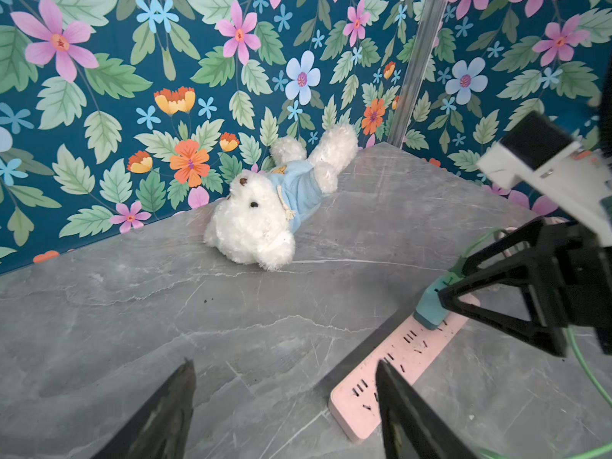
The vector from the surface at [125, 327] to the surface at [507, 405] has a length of 437 mm.
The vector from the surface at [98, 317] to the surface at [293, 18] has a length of 523 mm.
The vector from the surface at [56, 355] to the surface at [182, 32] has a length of 419 mm.
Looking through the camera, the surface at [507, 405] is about 283 mm away.
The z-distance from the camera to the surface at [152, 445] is 63 mm.
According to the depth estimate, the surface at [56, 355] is 269 mm from the camera.
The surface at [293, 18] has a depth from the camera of 443 mm.
